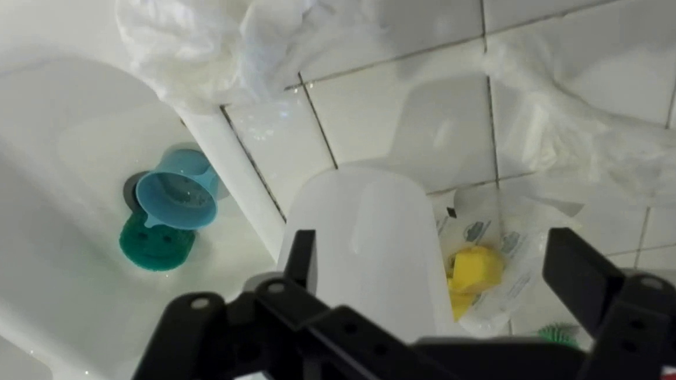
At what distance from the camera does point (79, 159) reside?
58.5 cm

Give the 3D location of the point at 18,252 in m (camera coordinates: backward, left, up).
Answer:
(-0.566, 0.411, -0.080)

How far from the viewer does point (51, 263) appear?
23.72 inches

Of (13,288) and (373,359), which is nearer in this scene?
(373,359)

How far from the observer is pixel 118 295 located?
27.24 inches

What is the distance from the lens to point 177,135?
0.56 m

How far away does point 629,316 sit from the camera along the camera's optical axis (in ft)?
0.30

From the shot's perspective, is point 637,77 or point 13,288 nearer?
point 637,77

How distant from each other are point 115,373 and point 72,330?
0.09 m

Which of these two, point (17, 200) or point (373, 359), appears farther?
point (17, 200)

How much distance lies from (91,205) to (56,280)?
11.2 cm

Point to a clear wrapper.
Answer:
(523,270)

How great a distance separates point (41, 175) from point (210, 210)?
239 millimetres

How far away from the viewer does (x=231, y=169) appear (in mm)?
322

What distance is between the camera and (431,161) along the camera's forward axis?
308mm

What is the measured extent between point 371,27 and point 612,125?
17.3 centimetres

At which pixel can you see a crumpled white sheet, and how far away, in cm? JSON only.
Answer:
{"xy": [209, 42], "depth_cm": 23.4}

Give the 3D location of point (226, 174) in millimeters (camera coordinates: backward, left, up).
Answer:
(-327, 84, 12)

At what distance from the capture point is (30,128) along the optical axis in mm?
549
